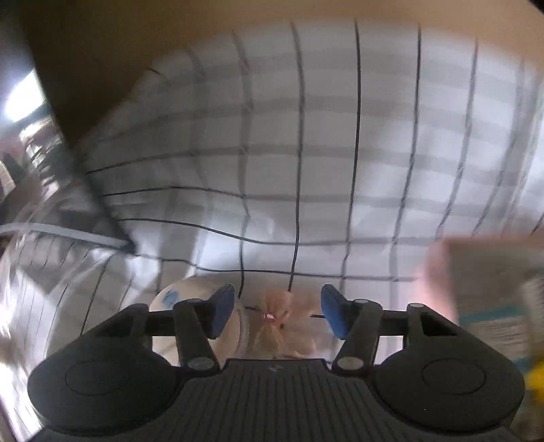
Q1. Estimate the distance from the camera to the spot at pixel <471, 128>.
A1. 14.2 centimeters

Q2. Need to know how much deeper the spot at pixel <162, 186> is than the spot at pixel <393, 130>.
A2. 8.0 centimeters

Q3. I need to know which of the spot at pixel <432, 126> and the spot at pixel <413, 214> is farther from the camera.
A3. the spot at pixel <413, 214>

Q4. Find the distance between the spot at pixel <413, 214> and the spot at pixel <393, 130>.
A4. 7.3 centimeters

